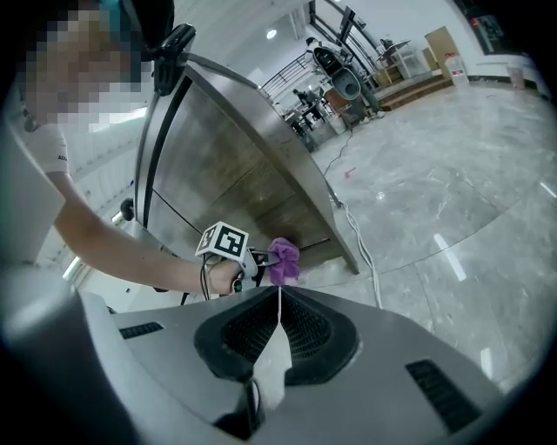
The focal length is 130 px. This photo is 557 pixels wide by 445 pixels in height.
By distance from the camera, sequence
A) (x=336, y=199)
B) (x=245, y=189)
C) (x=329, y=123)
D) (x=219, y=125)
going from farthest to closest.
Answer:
(x=329, y=123) > (x=336, y=199) > (x=245, y=189) > (x=219, y=125)

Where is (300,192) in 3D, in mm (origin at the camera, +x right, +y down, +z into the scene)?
(44, -57, 257)

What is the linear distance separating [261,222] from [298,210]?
10.3 centimetres

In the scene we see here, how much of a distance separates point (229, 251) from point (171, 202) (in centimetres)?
31.9

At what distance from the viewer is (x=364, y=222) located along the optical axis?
528 millimetres

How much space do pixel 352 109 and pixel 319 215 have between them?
255.6 centimetres

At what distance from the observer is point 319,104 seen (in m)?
2.203

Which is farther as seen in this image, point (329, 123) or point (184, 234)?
point (329, 123)

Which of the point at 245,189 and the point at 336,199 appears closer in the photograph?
the point at 245,189

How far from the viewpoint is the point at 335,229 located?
12.87 inches

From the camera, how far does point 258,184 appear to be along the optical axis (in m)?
0.267

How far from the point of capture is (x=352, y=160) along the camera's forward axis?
1008 millimetres

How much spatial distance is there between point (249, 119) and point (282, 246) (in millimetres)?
283

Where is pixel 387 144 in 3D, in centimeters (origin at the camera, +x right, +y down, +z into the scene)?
(88.7, -62.3, 79.8)

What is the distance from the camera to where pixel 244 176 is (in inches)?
10.24

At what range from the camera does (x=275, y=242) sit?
0.340 meters

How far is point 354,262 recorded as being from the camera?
390 mm
